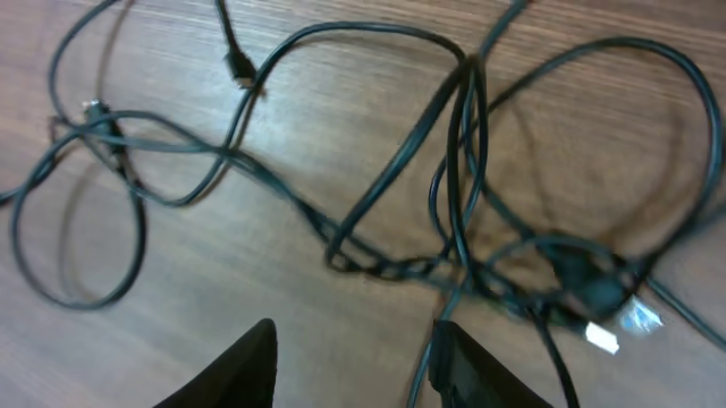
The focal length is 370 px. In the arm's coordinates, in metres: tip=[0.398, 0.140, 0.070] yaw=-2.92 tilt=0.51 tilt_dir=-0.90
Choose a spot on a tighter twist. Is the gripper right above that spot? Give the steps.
Tighter twist: pixel (390, 270)
Going straight down, the gripper lands at: (401, 282)
Gap right in the image ≈ -0.006 m
Gap up in the image ≈ 0.006 m
Image right, in the arm's axes = (cos(yaw), sin(yaw)) = (cos(-2.92), sin(-2.92)) = (-0.976, -0.220)
Image up, in the arm's axes = (-sin(yaw), cos(yaw)) = (0.220, -0.976)
Move = gap right × image right + gap up × image up = -0.006 × (-0.976, -0.220) + 0.006 × (0.220, -0.976) = (0.007, -0.005) m
Target = tip + move = (0.398, 0.140) + (0.007, -0.005) = (0.405, 0.135) m
Distance to move = √(0.007² + (-0.005)²) = 0.009 m
Lined up (within 0.02 m)? 0.009 < 0.02, so yes
